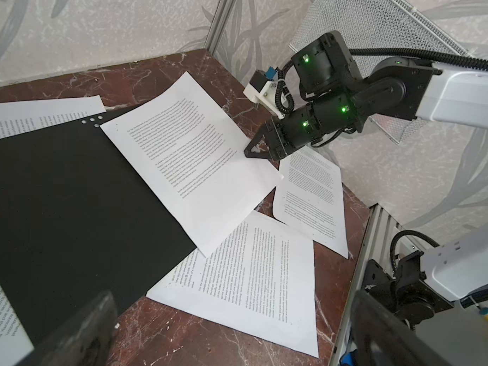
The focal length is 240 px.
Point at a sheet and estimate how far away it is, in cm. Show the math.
Location: (249, 289)
Edge pixels: (231, 327), (269, 217)
Size in pixels = √((269 - 231)² + (327 - 217)²) = 116 px
True size ≈ 20.8 cm
Depth = focal length × true size / size in pixels = 240 × 20.8 / 116 = 43.0 cm
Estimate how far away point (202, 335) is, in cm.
33.9
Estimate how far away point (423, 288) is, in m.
0.391
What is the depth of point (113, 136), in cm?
44.9
